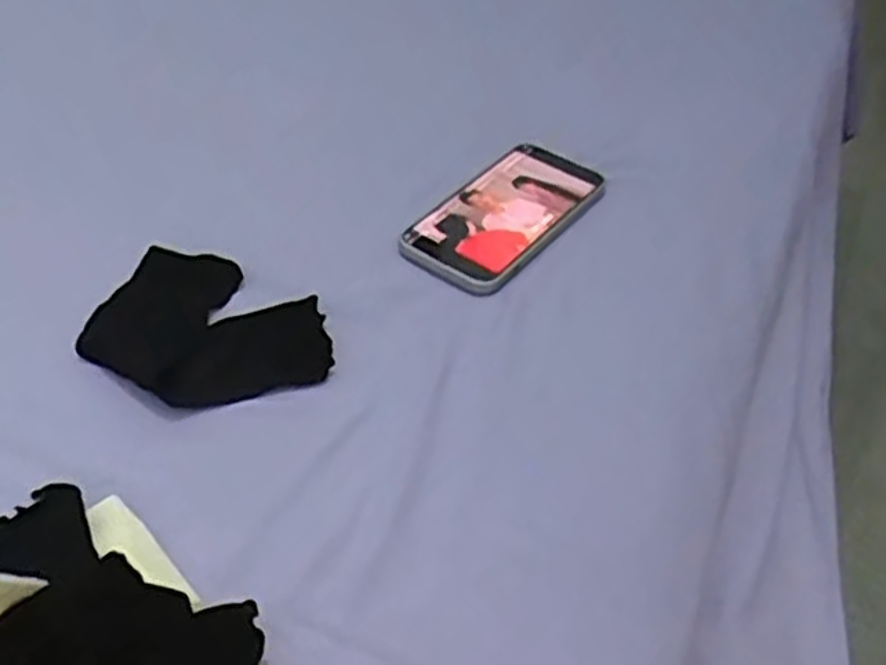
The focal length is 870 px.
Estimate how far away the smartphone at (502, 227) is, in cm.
60.8
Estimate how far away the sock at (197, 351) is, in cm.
51.4
